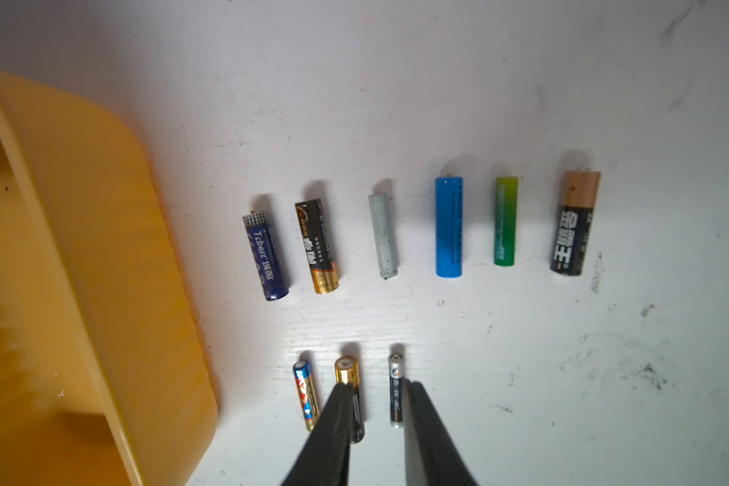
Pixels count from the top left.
Prompt: Camera view: the black-and-copper battery @ (580, 181) left or right of the gripper?
Response: Right

Prompt: Measure how far the blue-capped gold battery @ (302, 373) is from the gripper's fingertips. Roughly is fine.
Response: Roughly 87 mm

Prompt: How far is the black-and-gold battery @ (342, 367) displaced sideways from the gripper fingers? Roughly is fine.
Response: Left: 19 mm

